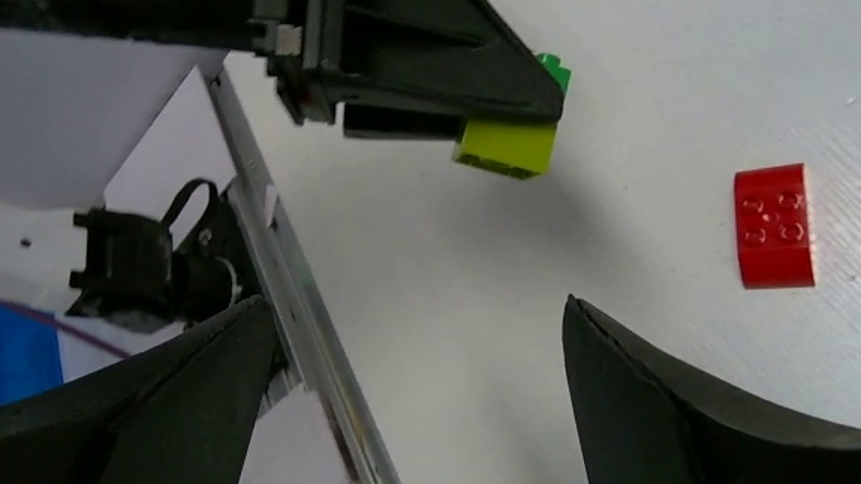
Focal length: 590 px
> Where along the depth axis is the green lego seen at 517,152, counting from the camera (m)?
Around 0.205m
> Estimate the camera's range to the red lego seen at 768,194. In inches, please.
Around 11.4in
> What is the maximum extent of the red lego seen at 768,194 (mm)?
Around 59mm
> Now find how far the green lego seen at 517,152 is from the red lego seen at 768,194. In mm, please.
Around 159mm
